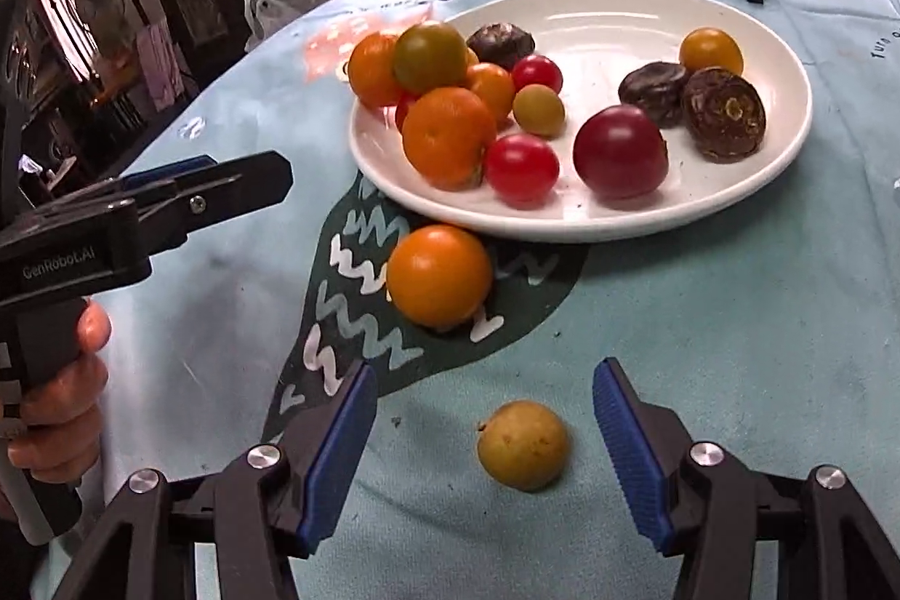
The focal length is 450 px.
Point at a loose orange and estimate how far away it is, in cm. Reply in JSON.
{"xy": [439, 276], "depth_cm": 15.4}
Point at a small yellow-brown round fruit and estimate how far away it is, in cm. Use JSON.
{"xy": [524, 444], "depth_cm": 11.3}
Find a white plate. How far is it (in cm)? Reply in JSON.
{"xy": [777, 150], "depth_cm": 15.2}
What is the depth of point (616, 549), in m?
0.10
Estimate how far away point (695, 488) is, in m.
0.07
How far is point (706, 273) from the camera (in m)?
0.16
